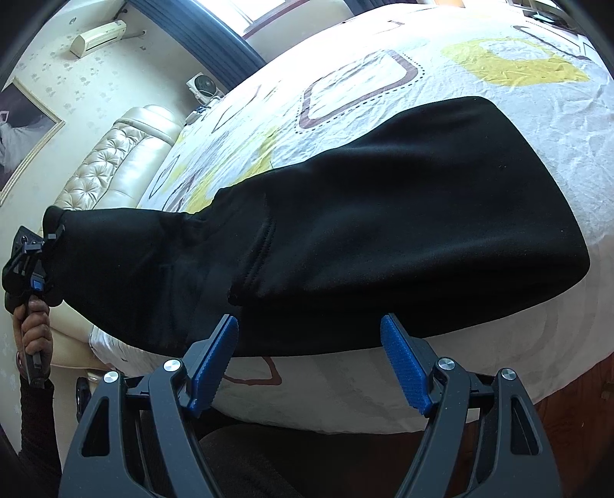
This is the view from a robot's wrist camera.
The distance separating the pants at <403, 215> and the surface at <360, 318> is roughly 7 cm.
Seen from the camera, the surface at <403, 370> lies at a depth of 8 cm.
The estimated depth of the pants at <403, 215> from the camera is 13 cm.
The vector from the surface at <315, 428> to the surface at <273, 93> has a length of 75 cm.
